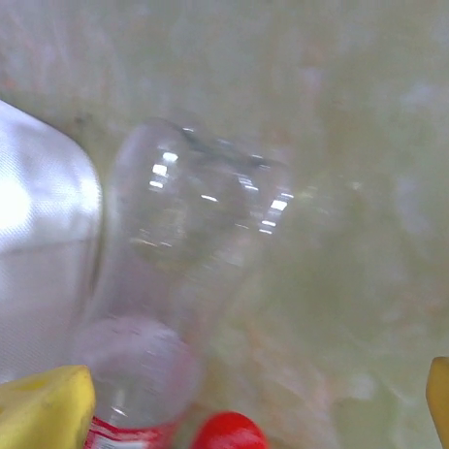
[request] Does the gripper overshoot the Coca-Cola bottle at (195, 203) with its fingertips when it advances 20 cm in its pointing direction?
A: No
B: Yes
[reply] B
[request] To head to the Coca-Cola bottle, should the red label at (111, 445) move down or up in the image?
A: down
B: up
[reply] B
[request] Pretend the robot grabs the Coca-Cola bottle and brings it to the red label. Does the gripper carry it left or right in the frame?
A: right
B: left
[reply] B
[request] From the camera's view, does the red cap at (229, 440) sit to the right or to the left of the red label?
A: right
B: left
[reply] A
